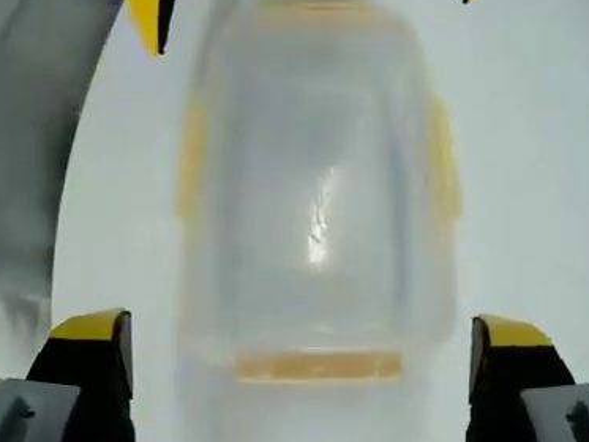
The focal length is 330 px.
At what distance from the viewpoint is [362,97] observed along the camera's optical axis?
0.214 m

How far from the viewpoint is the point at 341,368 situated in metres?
0.181

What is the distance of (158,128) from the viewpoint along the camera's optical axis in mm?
216

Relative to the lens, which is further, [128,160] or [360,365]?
[128,160]

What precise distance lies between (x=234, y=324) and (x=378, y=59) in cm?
20.7

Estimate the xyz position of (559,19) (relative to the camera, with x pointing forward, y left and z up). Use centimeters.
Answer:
(22.8, -29.7, 20.6)

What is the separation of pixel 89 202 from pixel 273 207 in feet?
0.440

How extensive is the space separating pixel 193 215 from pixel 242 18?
0.544 feet

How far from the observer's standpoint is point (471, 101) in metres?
0.210

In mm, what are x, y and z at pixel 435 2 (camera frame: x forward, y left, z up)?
(232, -128, 191)

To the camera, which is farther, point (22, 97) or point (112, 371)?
point (22, 97)

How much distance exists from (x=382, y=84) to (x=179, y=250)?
17.7 cm

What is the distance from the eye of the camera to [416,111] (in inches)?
8.29

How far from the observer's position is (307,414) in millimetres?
176

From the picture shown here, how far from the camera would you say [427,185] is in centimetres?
20.0

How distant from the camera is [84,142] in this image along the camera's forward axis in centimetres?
21.7

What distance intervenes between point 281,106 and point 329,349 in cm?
15.8

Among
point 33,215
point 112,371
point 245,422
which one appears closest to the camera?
point 112,371

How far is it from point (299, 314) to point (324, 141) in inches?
4.27

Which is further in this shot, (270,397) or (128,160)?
(128,160)

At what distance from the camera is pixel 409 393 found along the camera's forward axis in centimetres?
17.5

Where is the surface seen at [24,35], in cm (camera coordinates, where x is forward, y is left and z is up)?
(18.3, 23.6, 14.8)

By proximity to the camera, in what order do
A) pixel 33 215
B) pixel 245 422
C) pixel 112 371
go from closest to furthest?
pixel 112 371 → pixel 245 422 → pixel 33 215
